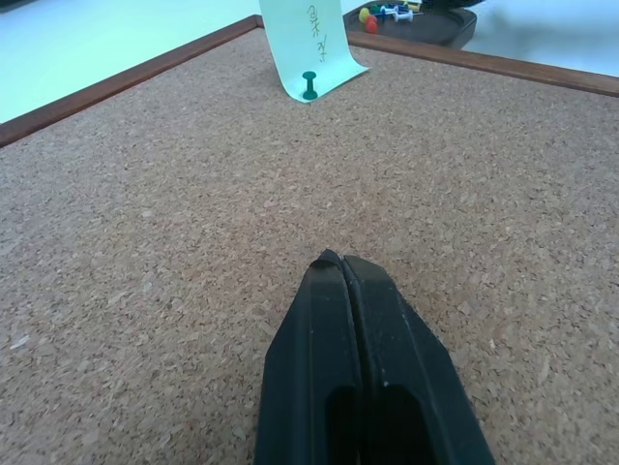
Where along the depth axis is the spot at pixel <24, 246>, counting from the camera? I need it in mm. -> 126 millimeters
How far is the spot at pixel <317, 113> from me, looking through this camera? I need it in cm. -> 18.0 centimeters
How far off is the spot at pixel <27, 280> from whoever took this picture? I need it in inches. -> 4.6 inches
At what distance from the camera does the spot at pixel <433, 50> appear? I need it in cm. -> 22.2 centimeters
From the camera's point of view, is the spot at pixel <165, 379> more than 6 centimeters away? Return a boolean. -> True
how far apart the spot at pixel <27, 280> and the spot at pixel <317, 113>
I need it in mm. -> 132 millimeters
